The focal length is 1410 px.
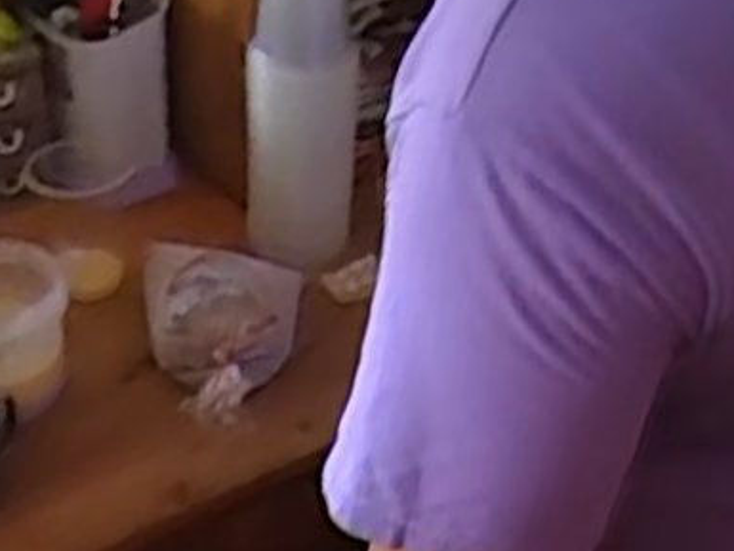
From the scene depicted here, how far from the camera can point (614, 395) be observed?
59.6 centimetres

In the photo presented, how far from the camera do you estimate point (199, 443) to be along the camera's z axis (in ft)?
3.460

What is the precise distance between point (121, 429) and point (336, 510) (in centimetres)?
40.9

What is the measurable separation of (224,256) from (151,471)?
22.0 cm

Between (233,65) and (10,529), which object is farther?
(233,65)

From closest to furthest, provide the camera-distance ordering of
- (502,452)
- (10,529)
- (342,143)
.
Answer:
(502,452) < (10,529) < (342,143)

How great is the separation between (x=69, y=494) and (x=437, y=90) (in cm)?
53.2

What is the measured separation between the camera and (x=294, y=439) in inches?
42.31

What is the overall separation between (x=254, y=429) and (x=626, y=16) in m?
0.586

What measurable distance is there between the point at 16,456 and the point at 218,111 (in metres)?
0.428

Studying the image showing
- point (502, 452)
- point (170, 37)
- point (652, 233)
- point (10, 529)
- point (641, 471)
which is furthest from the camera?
point (170, 37)

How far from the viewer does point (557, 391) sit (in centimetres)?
59.2

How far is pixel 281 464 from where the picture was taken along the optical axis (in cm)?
104.9

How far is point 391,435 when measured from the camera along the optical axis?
0.657 metres

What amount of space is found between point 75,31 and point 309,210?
282 millimetres

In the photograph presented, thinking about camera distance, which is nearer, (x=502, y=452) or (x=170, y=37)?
(x=502, y=452)

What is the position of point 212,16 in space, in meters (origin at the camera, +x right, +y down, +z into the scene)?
(-0.138, -0.232, 1.260)

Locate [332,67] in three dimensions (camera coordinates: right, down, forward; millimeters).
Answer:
(-30, -178, 1210)

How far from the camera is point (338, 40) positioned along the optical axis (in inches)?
47.78

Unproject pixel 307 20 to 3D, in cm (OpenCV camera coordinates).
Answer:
(-4.9, -20.9, 115.9)

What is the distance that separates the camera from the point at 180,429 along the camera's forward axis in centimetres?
106.1

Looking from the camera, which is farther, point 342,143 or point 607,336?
point 342,143

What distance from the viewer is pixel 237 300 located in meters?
1.087
